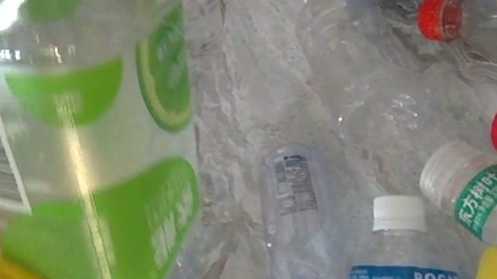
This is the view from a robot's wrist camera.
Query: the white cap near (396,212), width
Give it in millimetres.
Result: 19
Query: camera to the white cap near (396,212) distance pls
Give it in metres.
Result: 0.303
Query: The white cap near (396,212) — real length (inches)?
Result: 1.1
